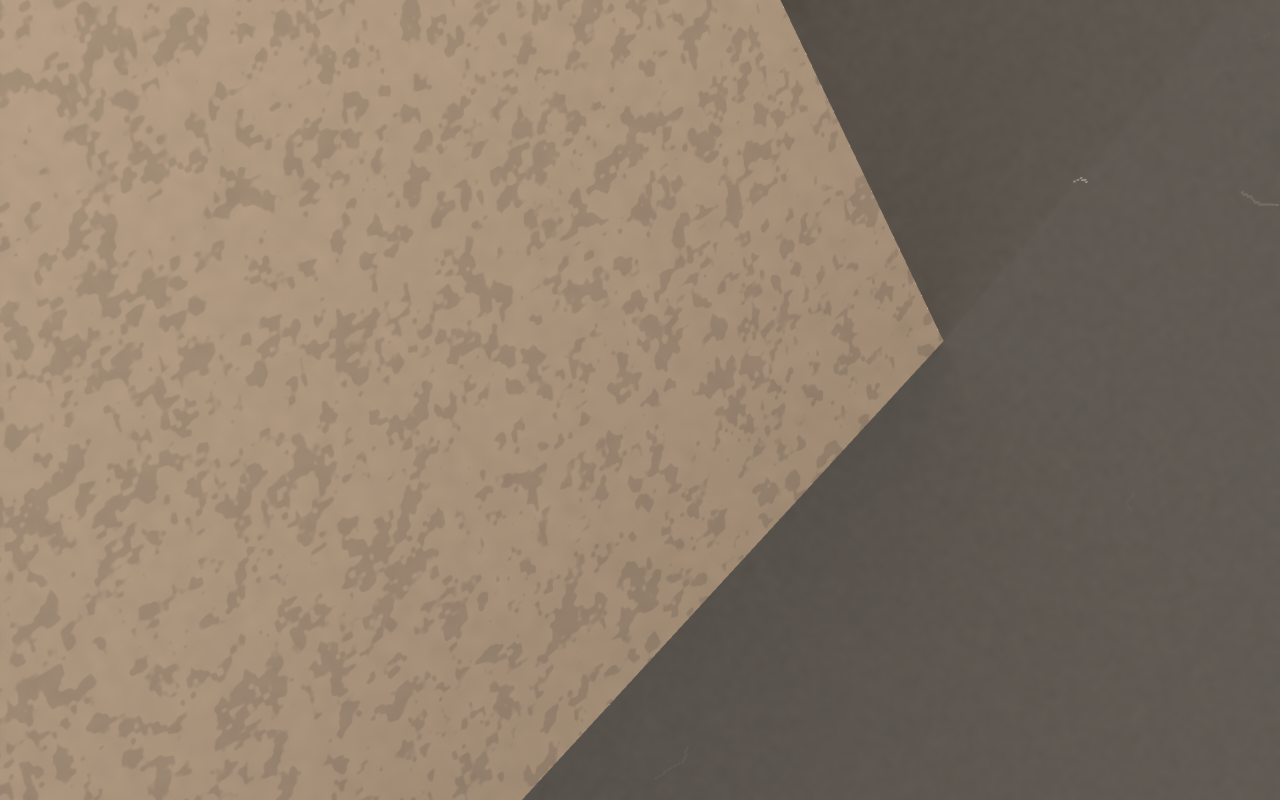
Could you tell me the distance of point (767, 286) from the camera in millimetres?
505

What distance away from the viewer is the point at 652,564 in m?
0.51

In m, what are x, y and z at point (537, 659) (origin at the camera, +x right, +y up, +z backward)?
(-0.014, -0.034, -0.495)

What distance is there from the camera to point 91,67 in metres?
0.42

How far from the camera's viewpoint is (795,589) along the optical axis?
0.51 meters

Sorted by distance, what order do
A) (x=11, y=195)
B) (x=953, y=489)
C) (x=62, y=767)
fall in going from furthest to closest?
(x=953, y=489) → (x=62, y=767) → (x=11, y=195)

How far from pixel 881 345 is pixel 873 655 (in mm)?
51

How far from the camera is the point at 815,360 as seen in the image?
1.691 feet

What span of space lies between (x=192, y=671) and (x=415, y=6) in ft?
0.28

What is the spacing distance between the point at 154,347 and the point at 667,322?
3.24 inches

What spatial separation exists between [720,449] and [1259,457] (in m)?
0.07

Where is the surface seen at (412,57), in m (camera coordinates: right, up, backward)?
(-0.028, 0.041, -0.453)

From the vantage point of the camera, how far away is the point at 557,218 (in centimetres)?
47.6

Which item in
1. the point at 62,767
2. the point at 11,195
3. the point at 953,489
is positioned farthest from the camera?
the point at 953,489

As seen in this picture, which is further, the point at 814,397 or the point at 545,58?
the point at 814,397

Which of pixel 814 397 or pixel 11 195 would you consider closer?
pixel 11 195

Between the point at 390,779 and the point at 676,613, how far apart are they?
5.0 cm

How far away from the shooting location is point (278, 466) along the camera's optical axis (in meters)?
0.46

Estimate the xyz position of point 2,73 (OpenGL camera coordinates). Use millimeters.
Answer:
(-71, 36, -414)

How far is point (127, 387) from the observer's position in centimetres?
43.8

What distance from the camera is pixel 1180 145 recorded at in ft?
1.78

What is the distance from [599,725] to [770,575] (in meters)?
0.03
